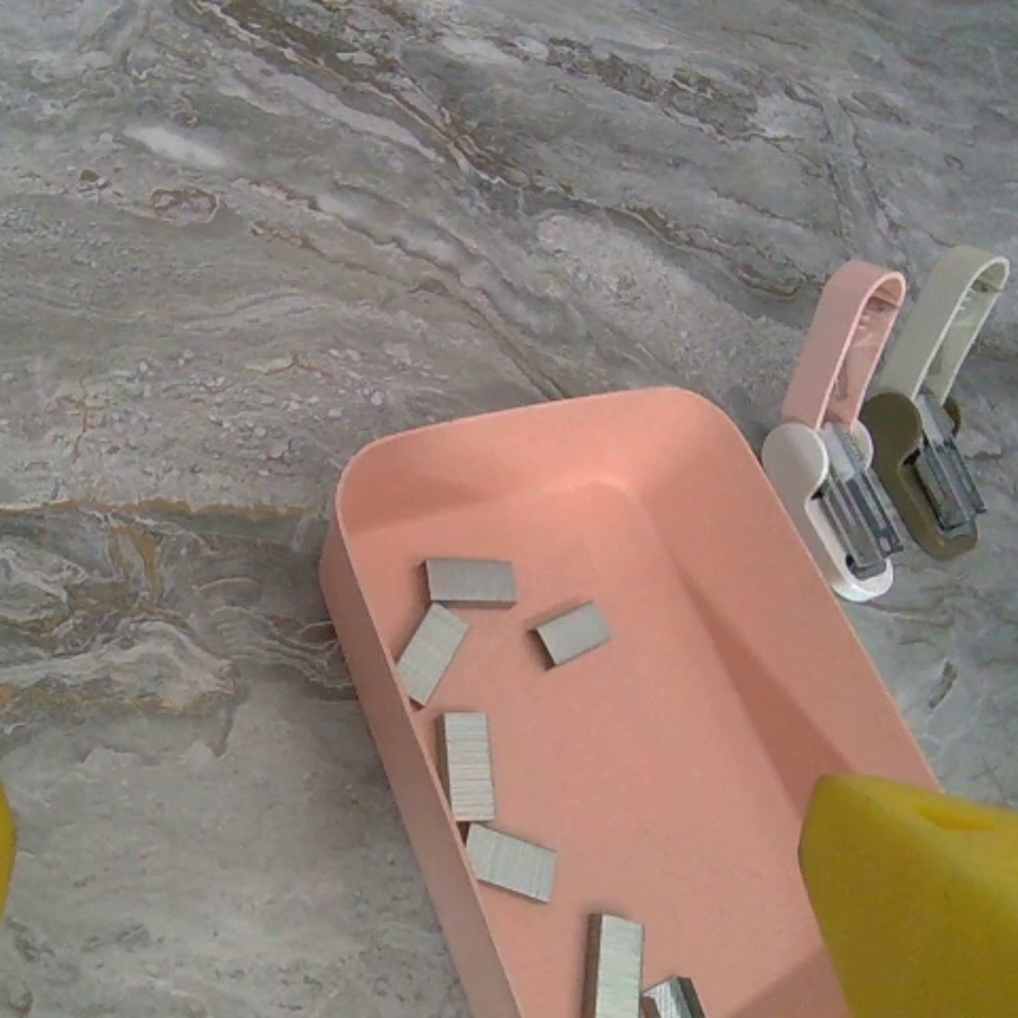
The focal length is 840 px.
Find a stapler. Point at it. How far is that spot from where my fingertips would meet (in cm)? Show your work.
Where the fingertips would meet: at (405, 823), depth ≈ 9.3 cm
Stapler: at (915, 418), depth ≈ 30.9 cm
Ahead = object depth - fingertip depth = 30.9 - 9.3 = 21.6 cm
Right of the fingertips ≈ 19.4 cm
Down from the fingertips ≈ -6.9 cm
Straight-line distance = √(ahead² + right² + down²) = √(21.6² + 19.4² + (-6.9)²) = 29.8 cm
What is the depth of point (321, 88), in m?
0.317
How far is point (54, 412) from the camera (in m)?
0.225
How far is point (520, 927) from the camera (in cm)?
20.4
